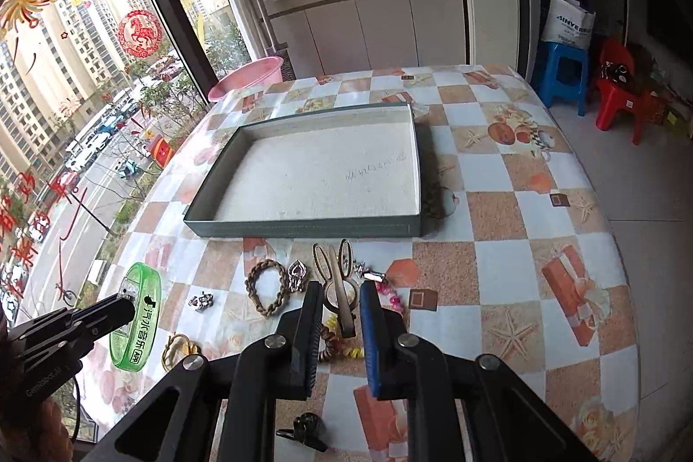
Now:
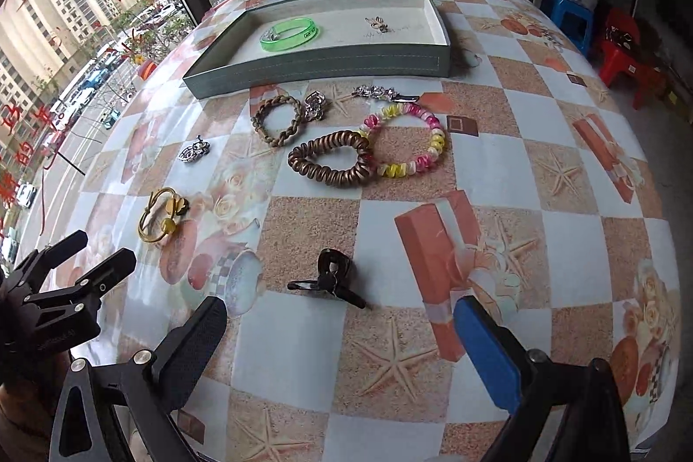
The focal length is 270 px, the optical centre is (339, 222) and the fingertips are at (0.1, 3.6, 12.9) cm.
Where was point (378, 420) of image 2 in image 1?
out of view
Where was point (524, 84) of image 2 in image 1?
[499, 228]
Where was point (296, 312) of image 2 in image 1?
[280, 447]
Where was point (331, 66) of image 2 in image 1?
[312, 230]
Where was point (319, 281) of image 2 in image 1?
[295, 435]
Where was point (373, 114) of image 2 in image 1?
[345, 295]
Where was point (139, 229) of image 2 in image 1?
[162, 359]
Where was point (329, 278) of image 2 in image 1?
[301, 435]
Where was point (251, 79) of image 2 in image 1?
[243, 232]
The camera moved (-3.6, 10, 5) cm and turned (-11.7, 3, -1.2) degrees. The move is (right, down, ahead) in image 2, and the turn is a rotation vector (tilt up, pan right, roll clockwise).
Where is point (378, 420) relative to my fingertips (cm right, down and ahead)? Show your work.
Match in image 1: out of view, so can't triangulate
Depth by eye: about 11.7 cm
Right of the camera: about 2.2 cm
Down from the camera: about 10.8 cm
From the fingertips = (right, down, depth) - fingertips = (2.2, 10.8, 11.7) - (0.1, 3.6, 12.9) = (2.1, 7.2, -1.2) cm
Between the fingers? no
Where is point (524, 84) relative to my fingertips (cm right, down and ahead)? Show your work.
Match in image 1: (499, 228)
Lens distortion: too large to triangulate
Depth by eye: about 20.0 cm
Right of the camera: about 18.9 cm
Down from the camera: about -14.1 cm
From the fingertips = (right, down, depth) - fingertips = (18.9, -14.1, 20.0) - (0.1, 3.6, 12.9) = (18.8, -17.7, 7.1) cm
Between the fingers? no
